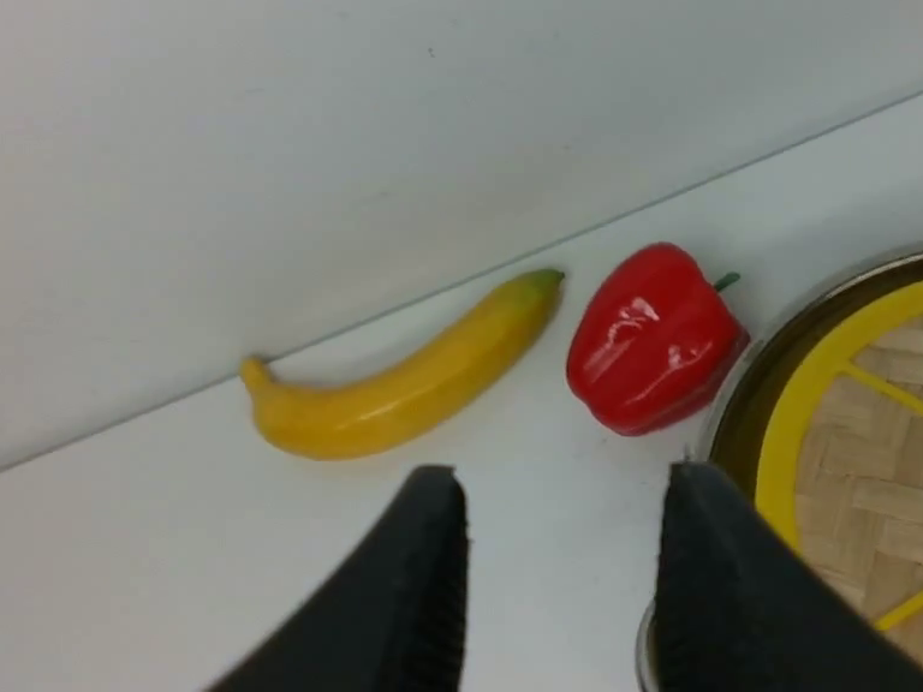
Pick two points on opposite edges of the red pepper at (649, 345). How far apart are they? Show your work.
True size ≈ 8.4 cm
Opposite edges: (585, 402), (716, 287)
Size in the image = √((716 - 585)² + (402 - 287)²) = 174 px
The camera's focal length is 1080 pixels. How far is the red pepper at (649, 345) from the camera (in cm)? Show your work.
Distance = focal length × true size / size in the image = 1080 × 8.4 / 174 = 52.1 cm
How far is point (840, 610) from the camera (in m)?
0.085
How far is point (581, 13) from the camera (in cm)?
49.5
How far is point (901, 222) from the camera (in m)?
0.598
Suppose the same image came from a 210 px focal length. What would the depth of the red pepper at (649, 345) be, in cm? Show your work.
Distance = focal length × true size / size in the image = 210 × 8.4 / 174 = 10.1 cm
